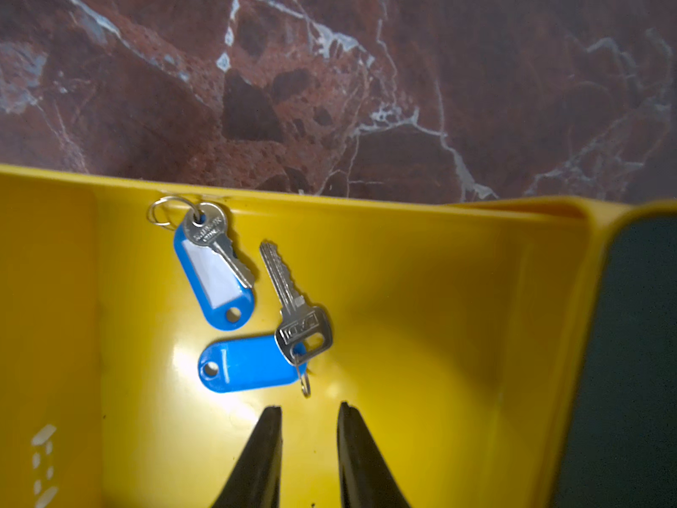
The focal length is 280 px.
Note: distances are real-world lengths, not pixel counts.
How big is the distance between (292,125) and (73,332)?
0.382ft

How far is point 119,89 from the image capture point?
0.350ft

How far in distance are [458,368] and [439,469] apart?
5.3 centimetres

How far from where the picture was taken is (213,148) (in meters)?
0.117

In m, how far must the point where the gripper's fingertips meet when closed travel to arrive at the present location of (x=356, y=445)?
0.025

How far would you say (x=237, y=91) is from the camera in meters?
0.117

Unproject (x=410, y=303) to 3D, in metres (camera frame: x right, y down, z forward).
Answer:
(0.033, 0.022, 0.139)

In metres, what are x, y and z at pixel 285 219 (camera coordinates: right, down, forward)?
(-0.024, -0.014, 0.123)

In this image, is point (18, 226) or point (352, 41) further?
point (352, 41)

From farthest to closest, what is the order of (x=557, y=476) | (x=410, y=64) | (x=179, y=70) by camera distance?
(x=410, y=64) → (x=179, y=70) → (x=557, y=476)

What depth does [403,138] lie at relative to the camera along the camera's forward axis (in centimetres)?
13.5

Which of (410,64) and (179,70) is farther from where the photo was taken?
(410,64)

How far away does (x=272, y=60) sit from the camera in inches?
4.66

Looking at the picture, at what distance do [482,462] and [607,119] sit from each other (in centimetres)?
17.3

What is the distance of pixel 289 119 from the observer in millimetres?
123

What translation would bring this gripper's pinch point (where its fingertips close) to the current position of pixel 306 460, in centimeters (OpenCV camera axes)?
(-0.7, 4.3, 4.4)

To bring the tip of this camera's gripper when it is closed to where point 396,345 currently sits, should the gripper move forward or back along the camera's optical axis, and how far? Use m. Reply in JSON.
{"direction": "forward", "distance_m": 0.046}

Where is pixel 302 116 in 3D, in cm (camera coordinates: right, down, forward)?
(-1.6, -5.6, 12.4)

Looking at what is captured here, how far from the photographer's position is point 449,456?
0.508 feet

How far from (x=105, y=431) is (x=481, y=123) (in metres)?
0.220

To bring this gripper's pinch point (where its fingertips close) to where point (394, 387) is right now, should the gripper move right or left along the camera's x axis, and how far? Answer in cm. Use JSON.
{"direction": "right", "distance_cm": 3.6}

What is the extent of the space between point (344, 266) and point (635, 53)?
0.559ft

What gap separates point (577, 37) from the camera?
147 mm

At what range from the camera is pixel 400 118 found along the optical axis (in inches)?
5.25

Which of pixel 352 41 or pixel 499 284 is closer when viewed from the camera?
pixel 352 41

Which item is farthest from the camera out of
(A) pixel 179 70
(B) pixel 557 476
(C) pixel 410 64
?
(C) pixel 410 64

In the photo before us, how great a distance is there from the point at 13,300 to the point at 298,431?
0.389 feet
